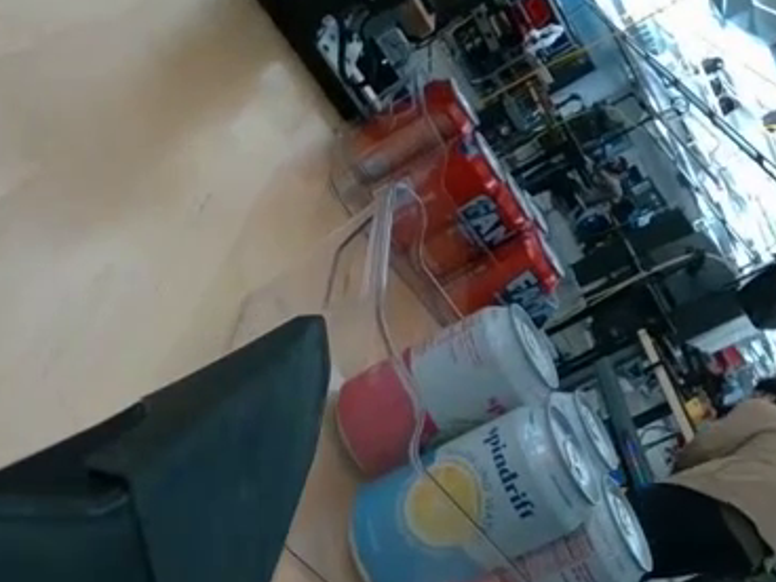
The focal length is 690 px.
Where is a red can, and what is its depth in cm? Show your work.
Pixel: (433, 119)
Endpoints: (355, 168), (463, 98)
Size in pixels = sqrt((463 - 355)**2 + (168 - 98)**2) = 129 px
Actual size ~ 11.8 cm
Distance from the camera = focal length * actual size / size in pixels = 690 * 11.8 / 129 = 63.1 cm
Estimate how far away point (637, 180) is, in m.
4.360
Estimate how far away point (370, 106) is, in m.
0.743
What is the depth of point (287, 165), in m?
0.536
